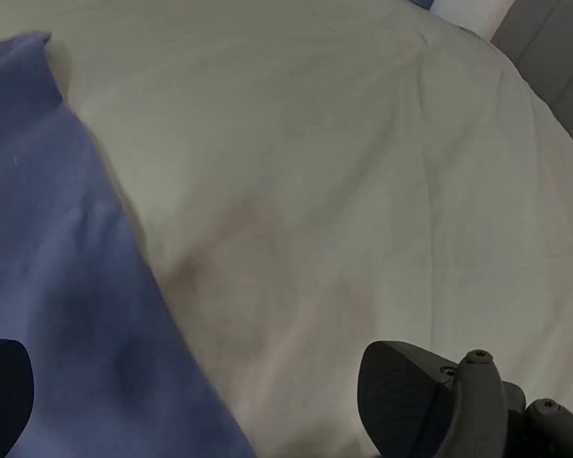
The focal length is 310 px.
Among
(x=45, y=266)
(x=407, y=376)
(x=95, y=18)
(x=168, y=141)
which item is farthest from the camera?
(x=95, y=18)

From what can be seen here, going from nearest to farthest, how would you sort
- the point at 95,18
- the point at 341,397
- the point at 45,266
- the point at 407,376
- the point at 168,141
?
the point at 407,376 → the point at 45,266 → the point at 341,397 → the point at 168,141 → the point at 95,18

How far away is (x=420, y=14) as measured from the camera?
50.8 centimetres

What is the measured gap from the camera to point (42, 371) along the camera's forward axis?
0.086m

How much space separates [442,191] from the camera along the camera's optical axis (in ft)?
0.712

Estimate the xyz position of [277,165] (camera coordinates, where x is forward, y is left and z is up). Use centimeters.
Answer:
(17.2, 0.5, 3.6)

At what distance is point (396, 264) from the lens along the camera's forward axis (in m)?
0.174

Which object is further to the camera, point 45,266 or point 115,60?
point 115,60

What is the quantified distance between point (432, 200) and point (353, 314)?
0.109 metres

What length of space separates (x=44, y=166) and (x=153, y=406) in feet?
0.421

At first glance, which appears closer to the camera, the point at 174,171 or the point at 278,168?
the point at 174,171

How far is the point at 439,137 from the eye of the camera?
0.250 m

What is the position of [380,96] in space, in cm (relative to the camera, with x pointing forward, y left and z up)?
(24.6, -8.7, 11.0)

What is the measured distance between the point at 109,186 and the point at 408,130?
0.224 metres

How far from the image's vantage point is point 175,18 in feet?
0.703

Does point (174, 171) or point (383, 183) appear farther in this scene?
point (383, 183)

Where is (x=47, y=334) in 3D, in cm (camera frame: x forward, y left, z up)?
(9.2, 9.1, -4.6)

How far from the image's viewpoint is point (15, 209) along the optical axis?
106 millimetres

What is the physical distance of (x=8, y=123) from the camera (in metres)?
0.117

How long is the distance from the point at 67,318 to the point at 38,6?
1.000 ft

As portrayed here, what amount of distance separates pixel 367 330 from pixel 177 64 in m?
0.205

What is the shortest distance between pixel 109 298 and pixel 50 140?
0.315 feet

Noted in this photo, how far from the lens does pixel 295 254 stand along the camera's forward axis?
0.501 feet
